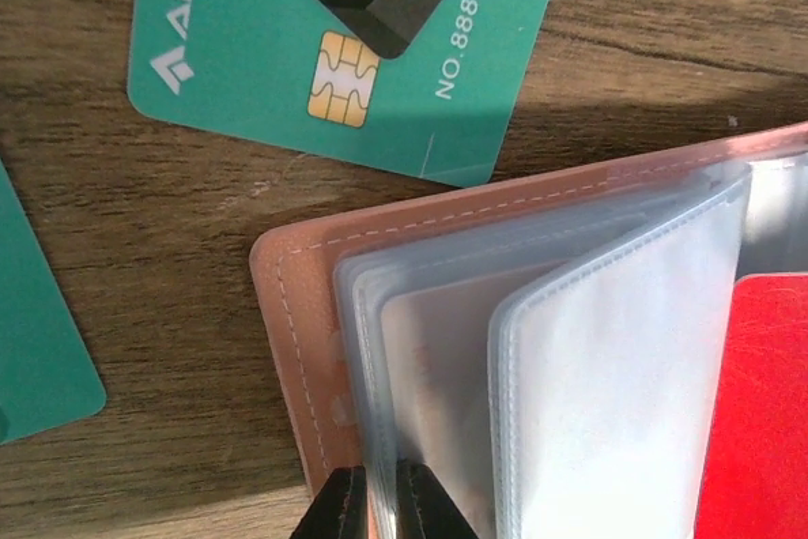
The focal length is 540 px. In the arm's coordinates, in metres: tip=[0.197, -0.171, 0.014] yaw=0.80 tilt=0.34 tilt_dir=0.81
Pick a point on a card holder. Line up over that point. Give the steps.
Card holder: at (298, 257)
Spot straight below the gripper: (381, 497)
Offset right in the picture ~ -0.011 m
Offset up in the picture ~ 0.044 m
Picture right, in the arm's axes = (cos(yaw), sin(yaw)) = (cos(0.80), sin(0.80)) = (0.697, 0.717)
Picture up, in the arm's axes = (-sin(yaw), cos(yaw)) = (-0.717, 0.697)
Move = offset right * picture right + offset up * picture up = -0.011 * (0.697, 0.717) + 0.044 * (-0.717, 0.697) = (-0.039, 0.023) m
Goal = tip + move = (0.197, -0.171) + (-0.039, 0.023) = (0.158, -0.148) m
Length of the move = sqrt((-0.039)**2 + 0.023**2) = 0.045 m
Already lined up (within 0.02 m)? 0.045 >= 0.02, so no
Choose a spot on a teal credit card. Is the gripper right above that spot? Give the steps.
Teal credit card: at (256, 56)
Spot straight below the gripper: (381, 497)
Offset right in the picture ~ -0.014 m
Offset up in the picture ~ 0.072 m
Picture right, in the arm's axes = (cos(yaw), sin(yaw)) = (cos(0.80), sin(0.80)) = (0.697, 0.717)
Picture up, in the arm's axes = (-sin(yaw), cos(yaw)) = (-0.717, 0.697)
Move = offset right * picture right + offset up * picture up = -0.014 * (0.697, 0.717) + 0.072 * (-0.717, 0.697) = (-0.061, 0.040) m
Goal = tip + move = (0.197, -0.171) + (-0.061, 0.040) = (0.136, -0.131) m
Length of the move = sqrt((-0.061)**2 + 0.040**2) = 0.073 m
Lined up (within 0.02 m)? 0.073 >= 0.02, so no
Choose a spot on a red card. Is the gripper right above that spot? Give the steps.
Red card: at (767, 362)
Spot straight below the gripper: (381, 497)
Offset right in the picture ~ 0.067 m
Offset up in the picture ~ 0.021 m
Picture right, in the arm's axes = (cos(yaw), sin(yaw)) = (cos(0.80), sin(0.80)) = (0.697, 0.717)
Picture up, in the arm's axes = (-sin(yaw), cos(yaw)) = (-0.717, 0.697)
Move = offset right * picture right + offset up * picture up = 0.067 * (0.697, 0.717) + 0.021 * (-0.717, 0.697) = (0.032, 0.063) m
Goal = tip + move = (0.197, -0.171) + (0.032, 0.063) = (0.229, -0.108) m
Length of the move = sqrt(0.032**2 + 0.063**2) = 0.071 m
Lined up (within 0.02 m)? 0.071 >= 0.02, so no
